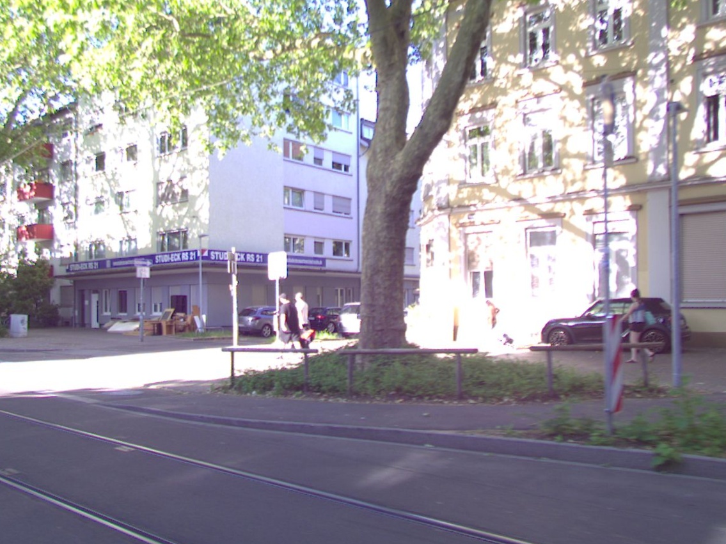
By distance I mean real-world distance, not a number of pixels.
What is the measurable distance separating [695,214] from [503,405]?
506 inches

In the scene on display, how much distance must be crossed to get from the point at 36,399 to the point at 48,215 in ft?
125

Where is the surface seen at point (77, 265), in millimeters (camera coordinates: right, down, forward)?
(-17639, -382, 38392)

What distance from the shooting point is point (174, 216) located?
34.9 meters

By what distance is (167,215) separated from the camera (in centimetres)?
3536

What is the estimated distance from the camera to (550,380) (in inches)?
412

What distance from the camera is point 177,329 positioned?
31.2m

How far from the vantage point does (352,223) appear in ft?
140

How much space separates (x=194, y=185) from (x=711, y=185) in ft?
79.7

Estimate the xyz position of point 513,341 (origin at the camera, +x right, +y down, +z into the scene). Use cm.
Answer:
(432, 196, 1861)

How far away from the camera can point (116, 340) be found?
30319 mm

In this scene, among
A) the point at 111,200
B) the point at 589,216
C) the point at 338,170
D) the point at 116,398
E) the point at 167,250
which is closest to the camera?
the point at 116,398

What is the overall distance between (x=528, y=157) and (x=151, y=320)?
75.7 feet

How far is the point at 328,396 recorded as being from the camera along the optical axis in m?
10.4

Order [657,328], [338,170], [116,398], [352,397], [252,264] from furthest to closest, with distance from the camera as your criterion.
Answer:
[338,170]
[252,264]
[657,328]
[116,398]
[352,397]

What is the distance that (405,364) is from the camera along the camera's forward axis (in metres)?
11.7

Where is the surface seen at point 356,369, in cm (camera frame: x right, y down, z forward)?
(-13, 179, 1199)

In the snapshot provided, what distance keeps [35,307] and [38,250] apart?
3.72 meters

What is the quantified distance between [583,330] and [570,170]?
18.6ft

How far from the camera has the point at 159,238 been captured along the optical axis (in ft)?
118

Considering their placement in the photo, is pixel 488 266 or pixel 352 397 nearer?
pixel 352 397

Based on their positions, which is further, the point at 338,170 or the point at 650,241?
the point at 338,170
